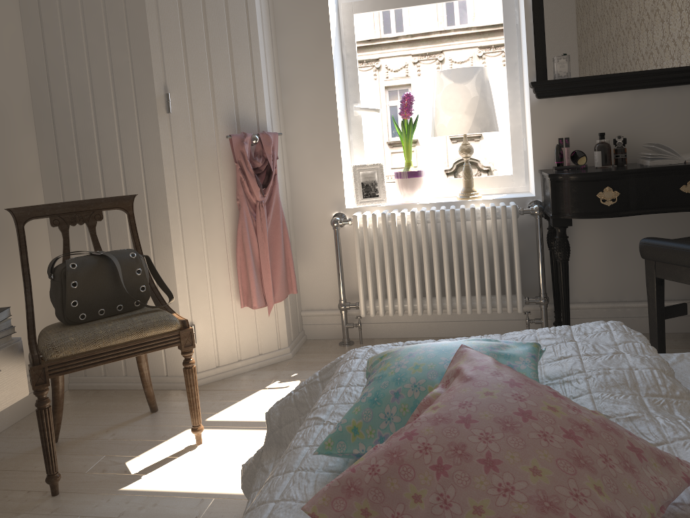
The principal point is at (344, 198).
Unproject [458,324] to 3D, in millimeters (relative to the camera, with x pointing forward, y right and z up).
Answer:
(3033, 579, -641)

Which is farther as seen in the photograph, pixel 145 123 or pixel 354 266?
pixel 354 266

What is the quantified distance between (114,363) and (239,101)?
1.33 m

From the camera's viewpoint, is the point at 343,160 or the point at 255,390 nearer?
the point at 255,390

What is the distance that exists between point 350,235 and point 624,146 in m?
1.39

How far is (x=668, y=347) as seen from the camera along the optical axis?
266 cm

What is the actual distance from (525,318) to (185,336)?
5.60ft

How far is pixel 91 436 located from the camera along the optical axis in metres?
2.26

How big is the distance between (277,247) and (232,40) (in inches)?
39.1

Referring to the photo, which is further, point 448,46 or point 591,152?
point 448,46

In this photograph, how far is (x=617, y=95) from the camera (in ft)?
9.16

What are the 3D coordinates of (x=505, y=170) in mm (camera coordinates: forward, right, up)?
(3173, 854, 153)

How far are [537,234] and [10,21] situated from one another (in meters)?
2.56

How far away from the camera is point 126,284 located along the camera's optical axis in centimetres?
213

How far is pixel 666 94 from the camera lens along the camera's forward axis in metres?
2.75

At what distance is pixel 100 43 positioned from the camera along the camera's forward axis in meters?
2.58

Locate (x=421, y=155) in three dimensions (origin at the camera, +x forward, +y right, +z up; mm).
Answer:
(3252, 418, 238)

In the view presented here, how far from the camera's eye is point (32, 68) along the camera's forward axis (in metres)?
2.66

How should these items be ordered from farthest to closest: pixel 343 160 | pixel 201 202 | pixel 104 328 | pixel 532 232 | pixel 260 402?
1. pixel 343 160
2. pixel 532 232
3. pixel 201 202
4. pixel 260 402
5. pixel 104 328

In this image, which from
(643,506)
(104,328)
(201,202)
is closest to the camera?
(643,506)

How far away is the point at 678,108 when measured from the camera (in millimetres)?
2745

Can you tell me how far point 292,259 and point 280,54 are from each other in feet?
3.49

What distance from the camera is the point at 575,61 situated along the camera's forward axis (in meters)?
2.81
